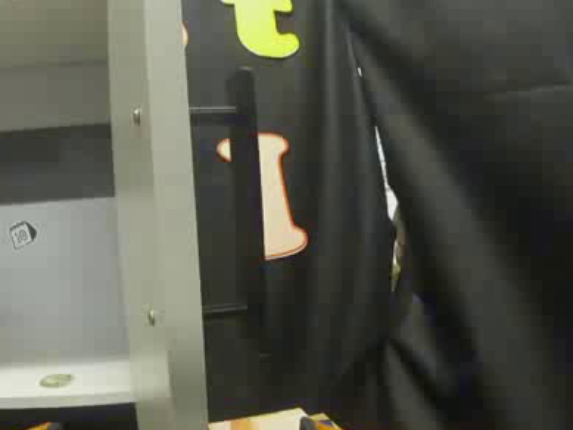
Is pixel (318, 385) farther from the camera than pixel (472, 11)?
Yes
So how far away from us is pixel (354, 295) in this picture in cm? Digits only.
109.0
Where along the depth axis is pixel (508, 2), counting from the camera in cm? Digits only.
71.7
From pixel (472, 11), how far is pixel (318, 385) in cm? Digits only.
98.6
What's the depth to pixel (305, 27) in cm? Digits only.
116.4
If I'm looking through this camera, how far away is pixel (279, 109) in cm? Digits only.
108.2
